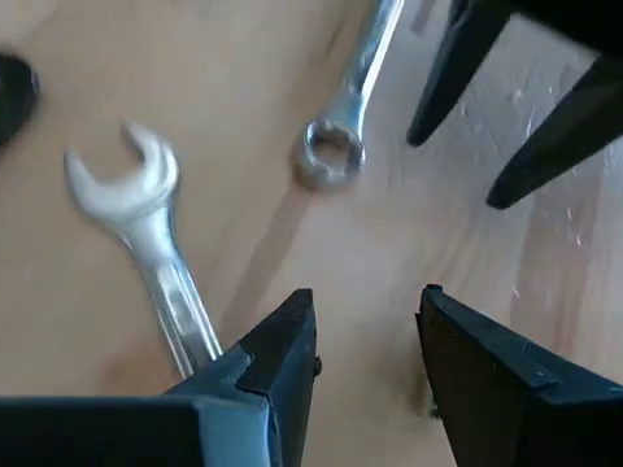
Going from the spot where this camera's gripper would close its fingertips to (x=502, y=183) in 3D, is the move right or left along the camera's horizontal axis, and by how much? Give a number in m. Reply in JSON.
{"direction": "right", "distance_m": 0.047}

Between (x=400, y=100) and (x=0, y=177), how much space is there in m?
0.129

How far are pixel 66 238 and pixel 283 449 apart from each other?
0.272 ft

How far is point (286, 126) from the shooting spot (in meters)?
0.142

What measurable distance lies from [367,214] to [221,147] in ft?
0.170

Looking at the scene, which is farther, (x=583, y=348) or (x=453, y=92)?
(x=583, y=348)

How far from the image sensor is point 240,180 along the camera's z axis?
0.132 meters

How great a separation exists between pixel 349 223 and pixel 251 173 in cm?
3.5

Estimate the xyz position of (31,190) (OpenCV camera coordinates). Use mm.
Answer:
(-75, -12, 116)

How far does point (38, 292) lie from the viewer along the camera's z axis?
4.29 inches

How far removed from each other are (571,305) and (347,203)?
0.304ft

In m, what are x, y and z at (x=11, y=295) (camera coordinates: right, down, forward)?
(-0.075, 0.015, 0.107)

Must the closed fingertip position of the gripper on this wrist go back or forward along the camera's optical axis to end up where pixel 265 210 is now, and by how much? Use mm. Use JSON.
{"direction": "forward", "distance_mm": 23}

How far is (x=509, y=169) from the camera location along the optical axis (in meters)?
0.136

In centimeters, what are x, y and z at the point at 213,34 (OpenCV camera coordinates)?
(-3.3, -6.8, 14.5)

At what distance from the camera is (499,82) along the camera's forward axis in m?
0.174

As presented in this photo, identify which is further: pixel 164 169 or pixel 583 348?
pixel 583 348

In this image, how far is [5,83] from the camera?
11.5cm

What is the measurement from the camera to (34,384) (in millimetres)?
103

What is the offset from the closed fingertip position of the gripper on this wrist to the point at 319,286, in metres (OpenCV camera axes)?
(-0.013, -0.003, 0.020)

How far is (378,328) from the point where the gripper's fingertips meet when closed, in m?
0.024

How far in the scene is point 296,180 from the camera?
13.7 centimetres

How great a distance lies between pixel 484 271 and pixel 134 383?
115 mm

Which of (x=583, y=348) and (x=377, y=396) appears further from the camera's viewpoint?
(x=583, y=348)

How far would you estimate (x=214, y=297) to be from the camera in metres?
0.120
